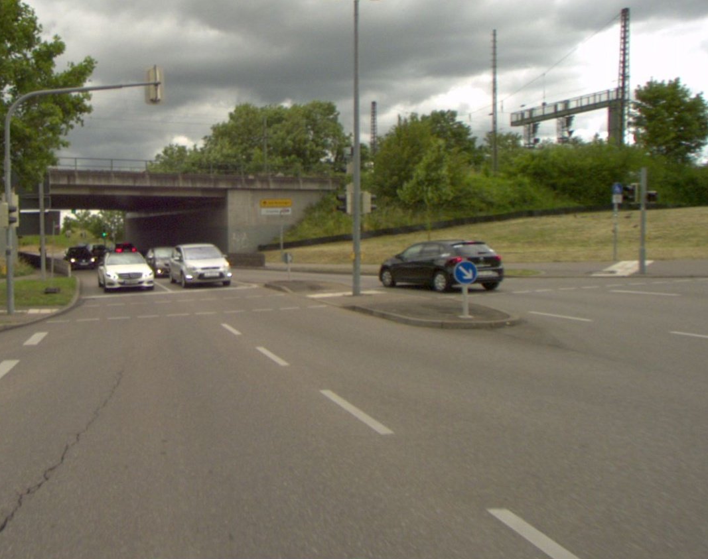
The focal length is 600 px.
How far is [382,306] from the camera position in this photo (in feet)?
54.3

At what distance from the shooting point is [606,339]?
11.3 m

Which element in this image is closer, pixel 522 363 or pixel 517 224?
pixel 522 363

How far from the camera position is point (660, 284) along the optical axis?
69.3ft

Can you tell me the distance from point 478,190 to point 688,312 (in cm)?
3414

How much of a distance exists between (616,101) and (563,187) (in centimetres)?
1961

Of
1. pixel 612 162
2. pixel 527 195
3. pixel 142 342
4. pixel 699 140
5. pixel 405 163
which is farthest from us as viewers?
pixel 699 140

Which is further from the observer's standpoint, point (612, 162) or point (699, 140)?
point (699, 140)

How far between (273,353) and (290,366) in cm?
105

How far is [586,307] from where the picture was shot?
15818mm

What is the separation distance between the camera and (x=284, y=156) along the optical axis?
7447 cm

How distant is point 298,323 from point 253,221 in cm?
3018

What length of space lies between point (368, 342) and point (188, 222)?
39463 mm

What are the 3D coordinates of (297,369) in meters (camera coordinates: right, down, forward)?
(-0.87, 1.27, 8.71)

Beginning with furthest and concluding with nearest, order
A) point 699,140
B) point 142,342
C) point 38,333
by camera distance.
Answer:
point 699,140 → point 38,333 → point 142,342

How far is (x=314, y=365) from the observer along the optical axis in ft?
29.6

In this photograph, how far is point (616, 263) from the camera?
1033 inches

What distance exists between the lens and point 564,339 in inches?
446

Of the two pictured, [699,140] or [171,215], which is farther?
[699,140]

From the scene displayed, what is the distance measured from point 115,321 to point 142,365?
215 inches

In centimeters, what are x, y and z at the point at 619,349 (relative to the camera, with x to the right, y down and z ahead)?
(353, 99, 1050)

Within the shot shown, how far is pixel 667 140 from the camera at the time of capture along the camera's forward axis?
53.4 metres

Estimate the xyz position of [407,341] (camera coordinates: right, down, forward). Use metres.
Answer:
(0.72, 1.06, 11.20)
